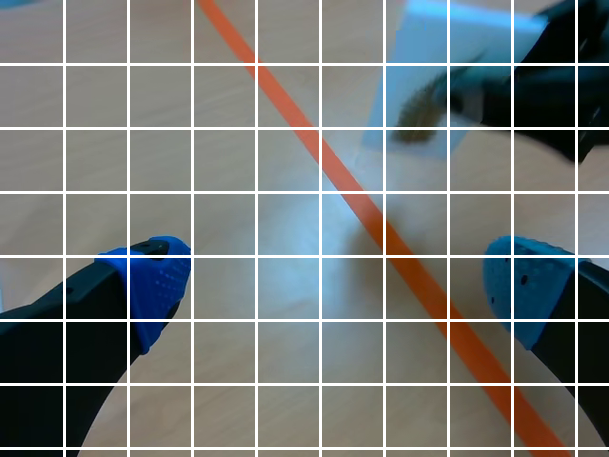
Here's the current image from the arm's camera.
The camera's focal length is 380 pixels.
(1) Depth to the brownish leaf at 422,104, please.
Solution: 20.8 centimeters
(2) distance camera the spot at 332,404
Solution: 23.1 centimeters
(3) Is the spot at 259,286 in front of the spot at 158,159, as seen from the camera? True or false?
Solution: true
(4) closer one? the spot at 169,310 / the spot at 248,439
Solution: the spot at 169,310
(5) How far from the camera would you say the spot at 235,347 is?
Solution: 24.8 centimeters
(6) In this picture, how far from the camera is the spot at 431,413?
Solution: 22.9 centimeters
